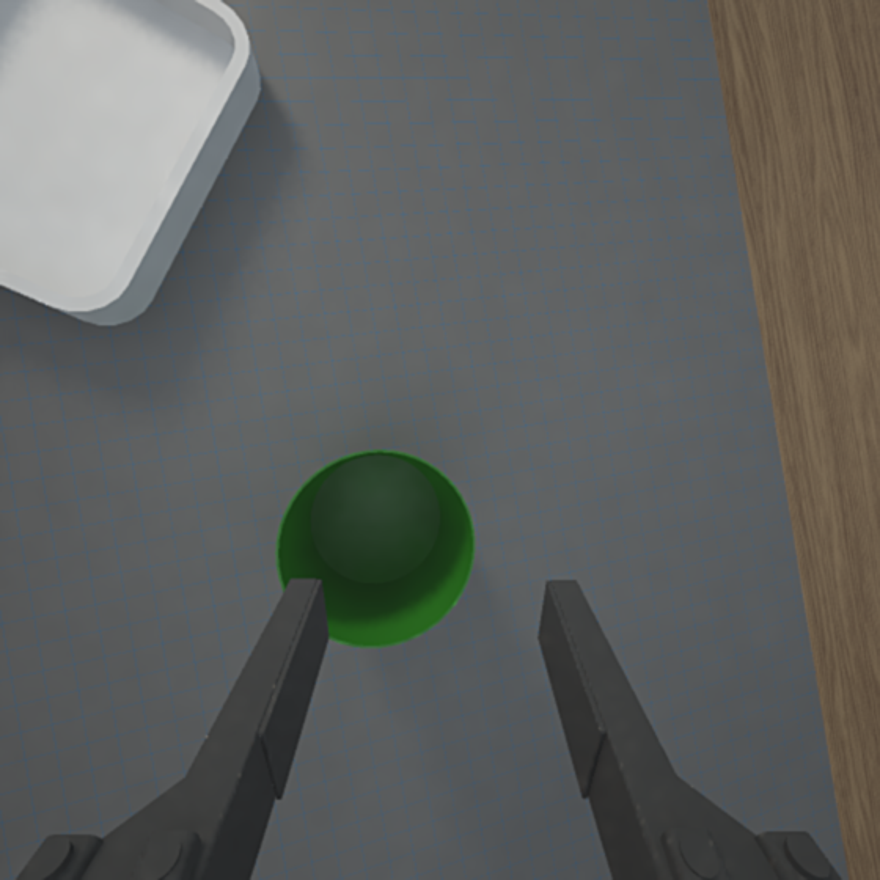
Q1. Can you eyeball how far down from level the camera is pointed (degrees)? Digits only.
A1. 80

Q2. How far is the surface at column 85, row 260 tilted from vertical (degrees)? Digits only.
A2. 90

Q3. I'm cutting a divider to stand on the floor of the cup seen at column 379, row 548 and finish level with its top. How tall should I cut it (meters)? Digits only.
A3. 0.084

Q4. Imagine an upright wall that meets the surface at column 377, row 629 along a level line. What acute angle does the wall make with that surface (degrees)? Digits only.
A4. 1

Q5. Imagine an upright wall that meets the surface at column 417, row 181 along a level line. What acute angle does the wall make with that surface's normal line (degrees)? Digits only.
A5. 0

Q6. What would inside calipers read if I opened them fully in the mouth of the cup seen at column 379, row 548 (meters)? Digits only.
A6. 0.096

